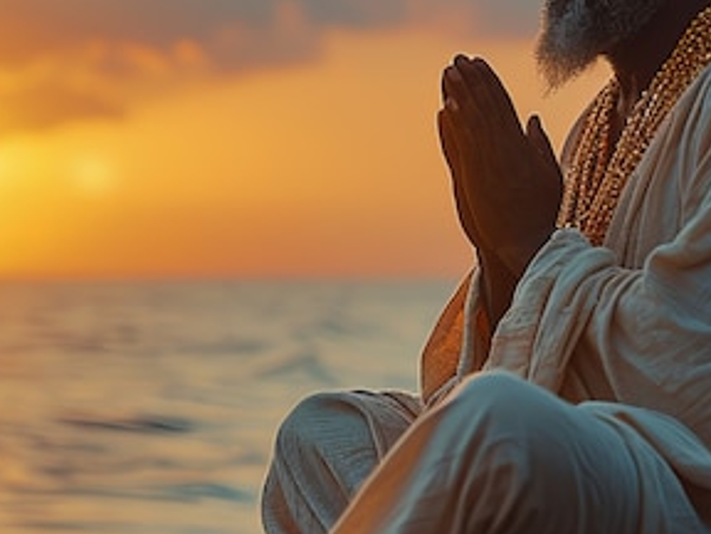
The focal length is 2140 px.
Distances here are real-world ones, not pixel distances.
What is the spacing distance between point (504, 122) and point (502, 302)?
1.54 feet

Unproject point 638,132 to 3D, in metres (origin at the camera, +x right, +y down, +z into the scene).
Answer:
(0.66, -0.32, 5.03)

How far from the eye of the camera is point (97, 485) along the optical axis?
21.1 m

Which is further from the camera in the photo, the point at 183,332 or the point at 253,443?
the point at 183,332

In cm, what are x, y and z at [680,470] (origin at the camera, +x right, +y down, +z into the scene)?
(64, 40, 422)

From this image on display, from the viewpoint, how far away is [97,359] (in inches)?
1814

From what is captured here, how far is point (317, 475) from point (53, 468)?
18.6 meters

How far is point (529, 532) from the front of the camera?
12.8 ft

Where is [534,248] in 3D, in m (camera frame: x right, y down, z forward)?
(0.41, -0.04, 4.95)

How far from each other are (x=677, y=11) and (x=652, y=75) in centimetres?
17

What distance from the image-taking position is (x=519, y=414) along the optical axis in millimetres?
3868

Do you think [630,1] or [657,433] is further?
[630,1]

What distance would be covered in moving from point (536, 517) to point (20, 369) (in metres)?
40.7

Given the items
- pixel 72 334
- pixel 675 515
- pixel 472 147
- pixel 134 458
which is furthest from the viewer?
pixel 72 334

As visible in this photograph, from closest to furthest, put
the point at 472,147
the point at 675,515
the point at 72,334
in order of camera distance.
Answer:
the point at 675,515 < the point at 472,147 < the point at 72,334

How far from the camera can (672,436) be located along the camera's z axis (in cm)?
427

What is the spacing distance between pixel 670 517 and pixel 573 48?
4.59 feet

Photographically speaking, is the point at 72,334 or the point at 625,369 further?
the point at 72,334

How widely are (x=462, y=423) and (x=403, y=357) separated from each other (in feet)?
141

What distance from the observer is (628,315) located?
4523 millimetres

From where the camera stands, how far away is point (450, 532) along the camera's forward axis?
3880mm

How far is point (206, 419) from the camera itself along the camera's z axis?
2980 cm

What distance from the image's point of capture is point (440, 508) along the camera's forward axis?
387 cm
